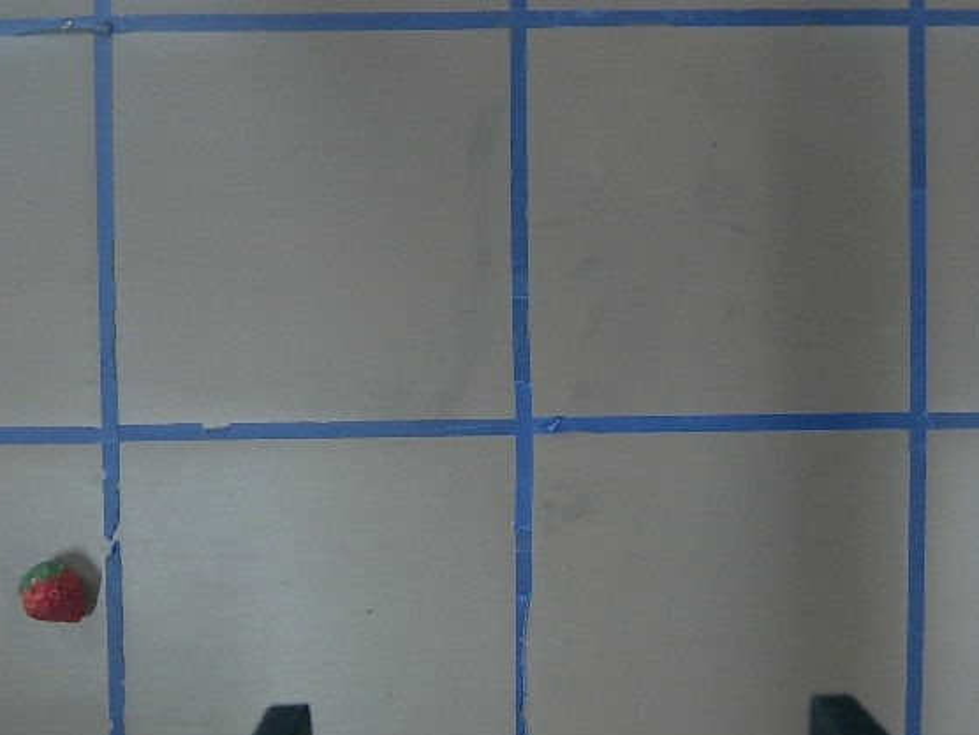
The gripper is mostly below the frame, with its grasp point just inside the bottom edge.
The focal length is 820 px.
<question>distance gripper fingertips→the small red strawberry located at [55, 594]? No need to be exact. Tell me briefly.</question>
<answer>Estimated at 0.40 meters.</answer>
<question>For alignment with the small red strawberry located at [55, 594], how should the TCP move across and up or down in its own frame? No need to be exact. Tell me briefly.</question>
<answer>You'd move 0.26 meters left and 0.07 meters down.</answer>
